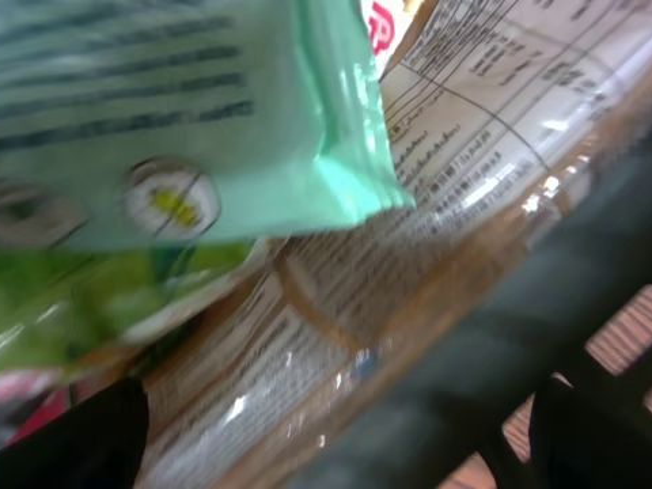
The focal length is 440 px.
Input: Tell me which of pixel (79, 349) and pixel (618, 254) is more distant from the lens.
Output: pixel (618, 254)
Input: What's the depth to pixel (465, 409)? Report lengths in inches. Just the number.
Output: 6.0
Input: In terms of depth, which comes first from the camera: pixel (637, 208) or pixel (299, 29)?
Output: pixel (299, 29)
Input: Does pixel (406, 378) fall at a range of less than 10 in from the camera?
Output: Yes.
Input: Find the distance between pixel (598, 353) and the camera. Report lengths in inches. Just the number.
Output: 5.1
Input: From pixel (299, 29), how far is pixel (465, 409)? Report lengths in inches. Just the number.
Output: 5.4
